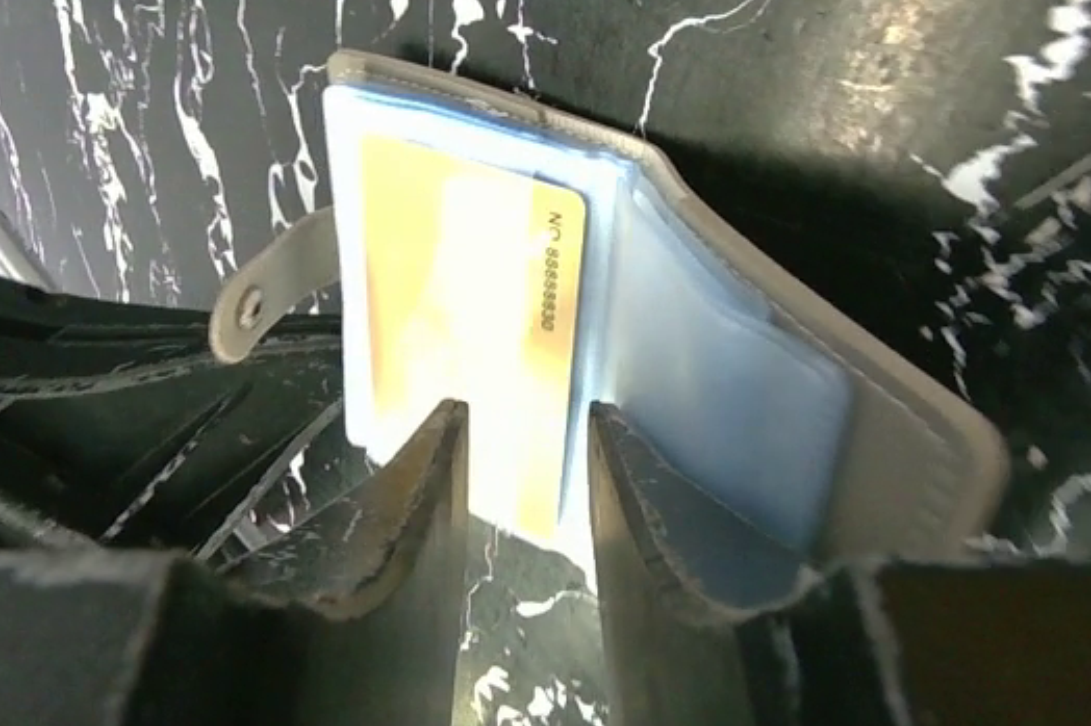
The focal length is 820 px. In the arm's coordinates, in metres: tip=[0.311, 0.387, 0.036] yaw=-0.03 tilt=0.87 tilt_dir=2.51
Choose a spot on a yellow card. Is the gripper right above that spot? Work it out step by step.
Yellow card: pixel (475, 246)
Going straight down, the gripper lands at: (587, 394)
Gap right in the picture ≈ -0.025 m
Gap up in the picture ≈ 0.025 m
Picture right, in the arm's axes = (cos(yaw), sin(yaw)) = (cos(-0.03), sin(-0.03)) = (1.000, -0.030)
Picture up, in the arm's axes = (-sin(yaw), cos(yaw)) = (0.030, 1.000)
Move = gap right · picture right + gap up · picture up = -0.025 · (1.000, -0.030) + 0.025 · (0.030, 1.000) = (-0.024, 0.026) m
New position = tip + move = (0.311, 0.387) + (-0.024, 0.026) = (0.287, 0.413) m
Distance to move = √((-0.024)² + 0.026²) = 0.035 m
Lined up (within 0.02 m)? 0.035 ≥ 0.02, so no
